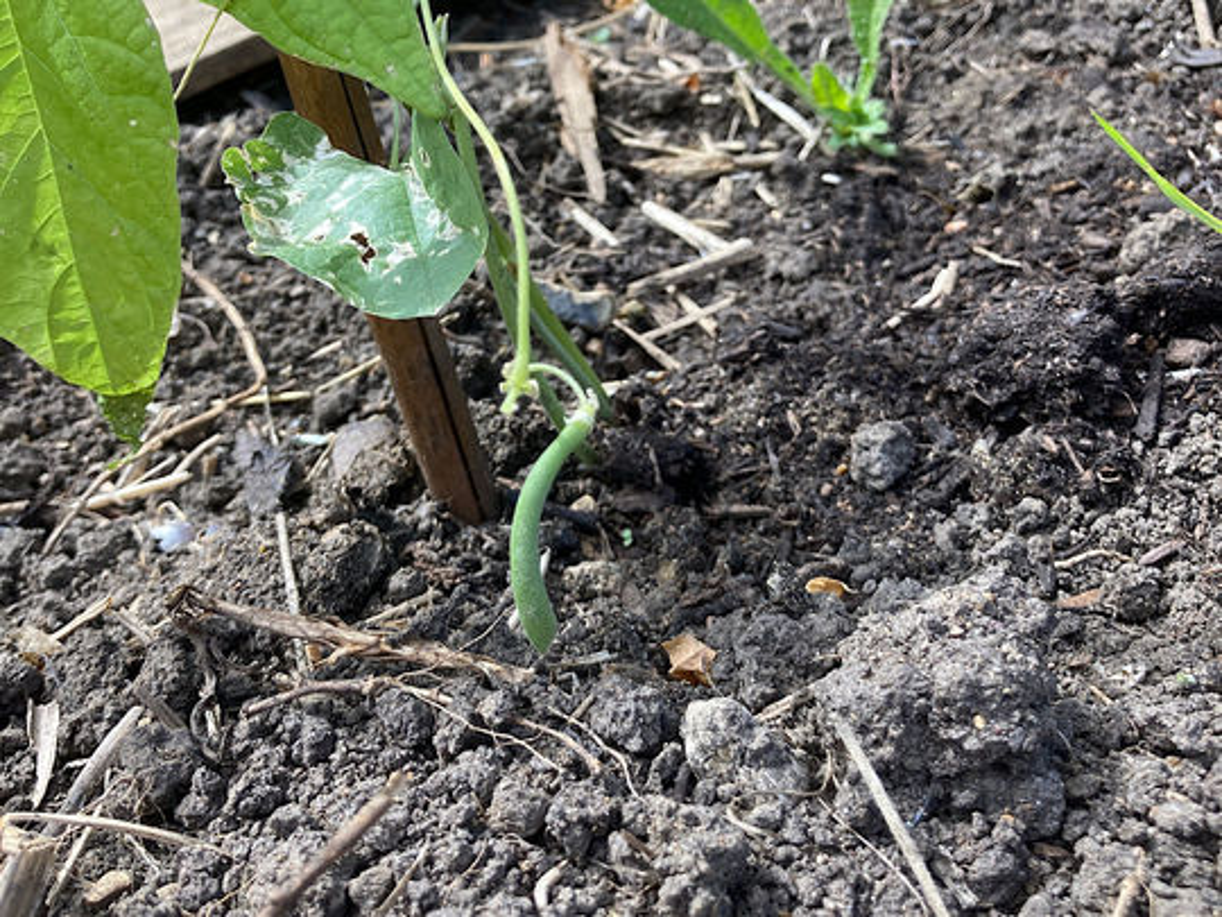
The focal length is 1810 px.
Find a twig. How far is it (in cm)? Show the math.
Position in the image: (342, 637)
Edges: (166, 601), (532, 678)
Apparent span = √((532 - 166)² + (678 - 601)²) = 374 px
Actual span ≈ 10.0 cm
Depth = focal length × actual span / apparent span = 1810 × 10.0 / 374 = 48.4 cm
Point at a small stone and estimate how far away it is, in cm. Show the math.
Position in the image: (738, 748)
Edges: (684, 716), (804, 789)
Apparent span = √((804 - 684)² + (789 - 716)²) = 140 px
Actual span ≈ 3.5 cm
Depth = focal length × actual span / apparent span = 1810 × 3.5 / 140 = 45.2 cm
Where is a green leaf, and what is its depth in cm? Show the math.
Position in the image: (363, 216)
Edges: (222, 164), (478, 256)
Apparent span = √((478 - 222)² + (256 - 164)²) = 272 px
Actual span ≈ 6.6 cm
Depth = focal length × actual span / apparent span = 1810 × 6.6 / 272 = 43.9 cm
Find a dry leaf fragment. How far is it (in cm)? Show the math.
Position in the image: (575, 107)
Edges: (553, 23), (600, 202)
Apparent span = √((600 - 553)² + (202 - 23)²) = 185 px
Actual span ≈ 7.2 cm
Depth = focal length × actual span / apparent span = 1810 × 7.2 / 185 = 70.4 cm
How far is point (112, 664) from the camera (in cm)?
50.2
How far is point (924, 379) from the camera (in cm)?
55.6
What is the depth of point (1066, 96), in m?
0.636
